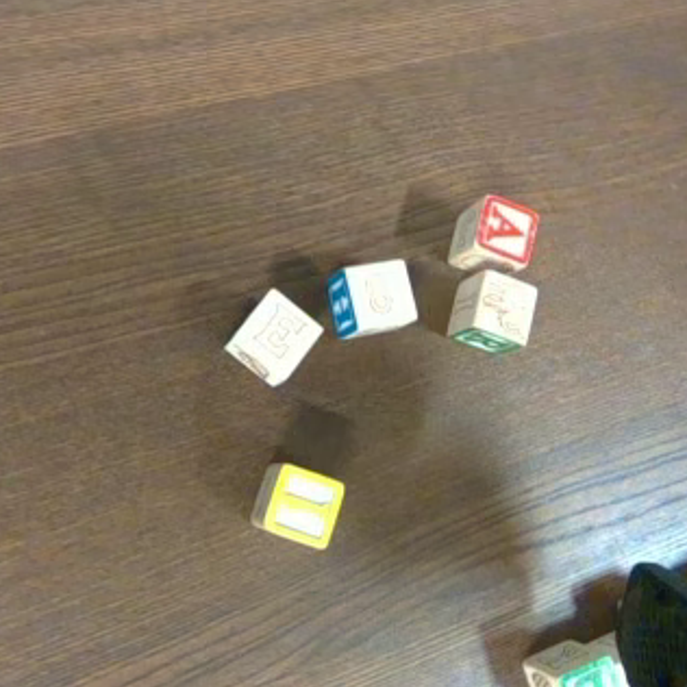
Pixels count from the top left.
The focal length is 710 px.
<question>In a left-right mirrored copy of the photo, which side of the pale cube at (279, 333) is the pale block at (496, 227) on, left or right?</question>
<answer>left</answer>
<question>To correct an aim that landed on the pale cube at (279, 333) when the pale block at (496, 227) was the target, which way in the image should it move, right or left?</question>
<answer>right</answer>
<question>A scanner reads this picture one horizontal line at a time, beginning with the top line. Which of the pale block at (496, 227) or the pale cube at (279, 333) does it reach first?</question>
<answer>the pale block</answer>
